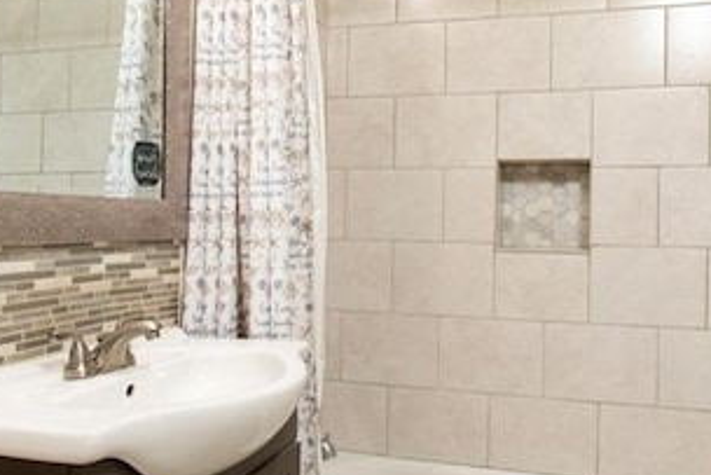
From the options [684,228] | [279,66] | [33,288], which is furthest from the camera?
[684,228]

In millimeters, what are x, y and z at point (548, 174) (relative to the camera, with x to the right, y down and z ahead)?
(656, -215, 2292)

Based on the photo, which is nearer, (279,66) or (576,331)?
(279,66)

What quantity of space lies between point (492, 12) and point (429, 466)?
1.54m

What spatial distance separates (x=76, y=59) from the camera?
141cm

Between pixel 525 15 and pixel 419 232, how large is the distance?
2.63 feet

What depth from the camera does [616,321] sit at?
2.15 m

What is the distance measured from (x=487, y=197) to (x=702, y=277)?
2.32 feet

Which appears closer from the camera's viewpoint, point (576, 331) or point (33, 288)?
point (33, 288)

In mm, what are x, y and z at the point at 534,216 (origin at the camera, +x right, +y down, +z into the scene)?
(610, -73, 2300)

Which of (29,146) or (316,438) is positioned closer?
(29,146)

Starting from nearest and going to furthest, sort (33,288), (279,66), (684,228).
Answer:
(33,288)
(279,66)
(684,228)

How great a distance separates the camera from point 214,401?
1.00 m

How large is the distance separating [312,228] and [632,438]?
127 cm

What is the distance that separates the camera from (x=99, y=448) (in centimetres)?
89

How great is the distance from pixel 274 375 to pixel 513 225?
1255mm

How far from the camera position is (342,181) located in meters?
2.46

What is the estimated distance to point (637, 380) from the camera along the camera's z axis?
214 centimetres

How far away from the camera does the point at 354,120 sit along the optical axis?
8.01ft

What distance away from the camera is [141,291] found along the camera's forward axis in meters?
1.56

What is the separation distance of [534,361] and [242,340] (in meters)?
1.09

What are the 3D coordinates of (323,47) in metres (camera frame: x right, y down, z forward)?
(-0.11, -0.68, 2.47)

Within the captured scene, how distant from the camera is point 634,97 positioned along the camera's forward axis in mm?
2115
